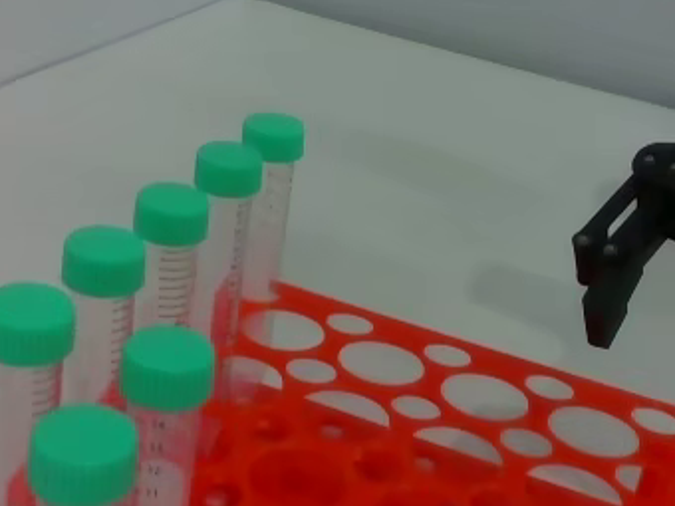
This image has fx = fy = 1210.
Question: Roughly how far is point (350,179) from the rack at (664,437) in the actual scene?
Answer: around 31.6 centimeters

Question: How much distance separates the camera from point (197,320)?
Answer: around 37.4 centimeters

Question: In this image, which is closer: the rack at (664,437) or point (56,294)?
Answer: point (56,294)

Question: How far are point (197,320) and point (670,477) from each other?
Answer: around 15.1 centimeters

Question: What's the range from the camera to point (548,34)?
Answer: around 91.0 centimeters

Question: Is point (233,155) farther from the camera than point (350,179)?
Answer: no

